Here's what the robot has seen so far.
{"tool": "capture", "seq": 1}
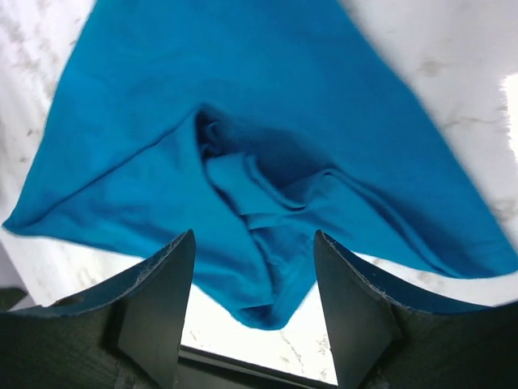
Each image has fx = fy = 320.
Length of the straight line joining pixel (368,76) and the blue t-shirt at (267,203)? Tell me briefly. Straight line: 4in.
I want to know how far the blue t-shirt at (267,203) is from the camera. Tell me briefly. Maybe 8in.
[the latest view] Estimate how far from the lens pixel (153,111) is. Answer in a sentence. It's roughly 9in from the lens.
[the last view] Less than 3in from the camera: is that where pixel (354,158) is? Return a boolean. False
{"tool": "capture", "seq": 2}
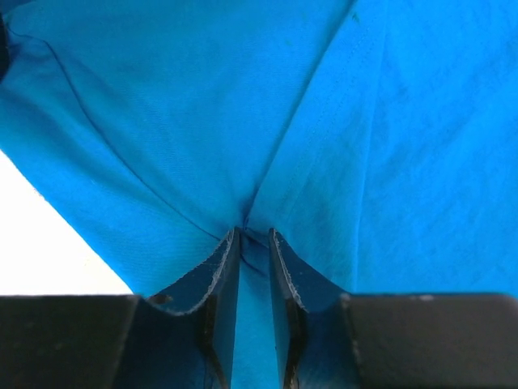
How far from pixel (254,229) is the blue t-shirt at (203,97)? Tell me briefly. Looks like 3in.
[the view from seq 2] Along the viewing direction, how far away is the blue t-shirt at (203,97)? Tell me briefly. Maybe 6in.
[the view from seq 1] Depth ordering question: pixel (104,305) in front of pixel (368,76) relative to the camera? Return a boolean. True
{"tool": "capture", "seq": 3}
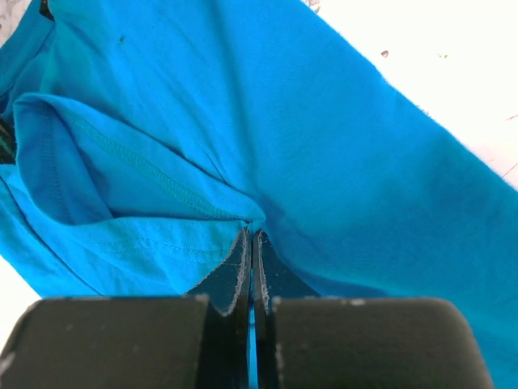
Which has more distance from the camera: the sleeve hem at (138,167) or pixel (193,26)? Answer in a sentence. The sleeve hem at (138,167) lies farther out.
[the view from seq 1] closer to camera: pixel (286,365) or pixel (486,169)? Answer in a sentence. Pixel (486,169) is the nearer one.
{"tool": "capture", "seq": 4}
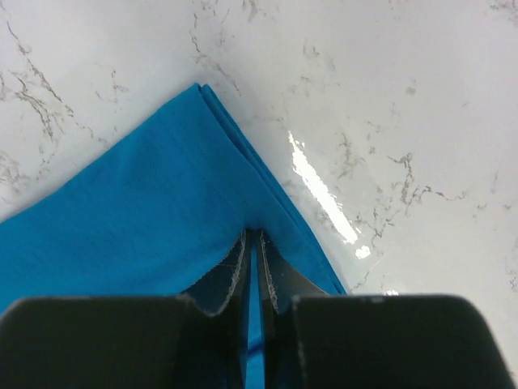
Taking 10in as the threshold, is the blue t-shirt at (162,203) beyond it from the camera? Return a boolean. False
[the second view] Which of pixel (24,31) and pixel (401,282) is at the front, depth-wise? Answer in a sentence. Pixel (24,31) is nearer the lens.
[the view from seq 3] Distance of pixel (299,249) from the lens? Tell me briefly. 6in, roughly.
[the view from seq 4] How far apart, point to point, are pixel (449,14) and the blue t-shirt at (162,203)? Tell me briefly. Close to 6in.
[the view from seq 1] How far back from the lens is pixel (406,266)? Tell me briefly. Looks like 7in.
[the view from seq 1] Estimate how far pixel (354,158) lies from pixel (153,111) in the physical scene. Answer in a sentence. That's roughly 6in.
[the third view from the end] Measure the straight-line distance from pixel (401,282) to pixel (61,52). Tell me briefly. Approximately 8in.
